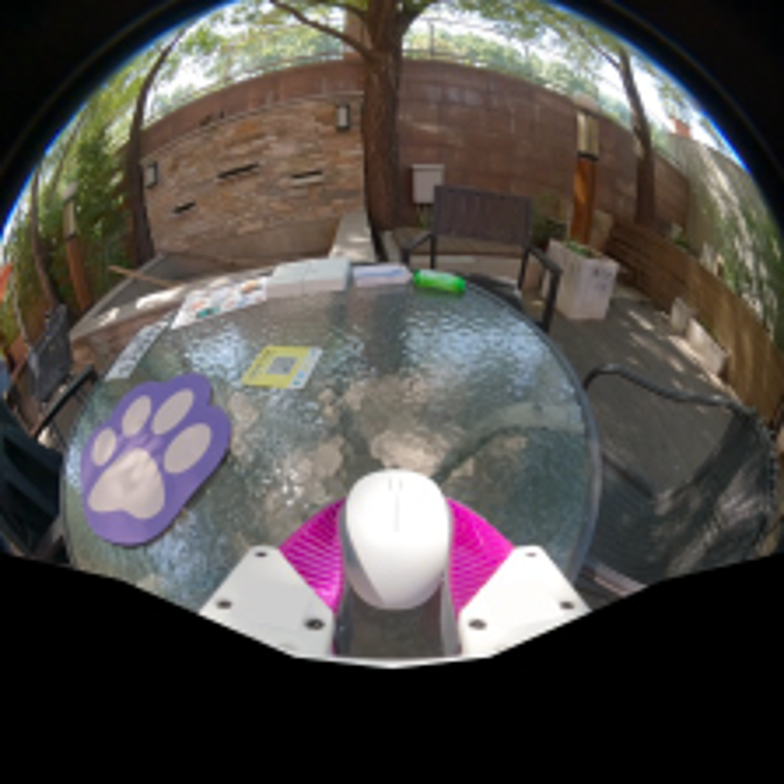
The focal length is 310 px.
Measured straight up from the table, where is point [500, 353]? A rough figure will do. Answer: 0 cm
